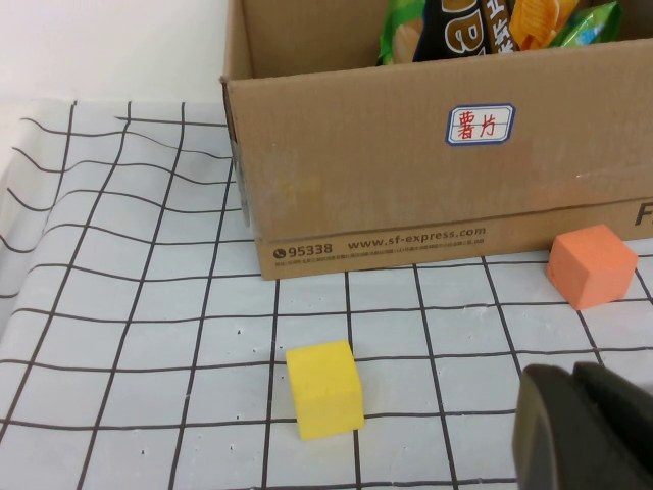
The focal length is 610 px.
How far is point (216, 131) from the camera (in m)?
0.578
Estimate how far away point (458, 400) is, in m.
0.347
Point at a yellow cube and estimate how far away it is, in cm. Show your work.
Location: (324, 388)
Edges: (318, 344), (335, 434)
Size in the image = sqrt((335 - 318)^2 + (434 - 344)^2) = 92 px
Real size: about 5.0 cm
Distance from the camera = focal length * real size / size in the image = 610 * 5.0 / 92 = 33.2 cm
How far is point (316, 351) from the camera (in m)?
0.340
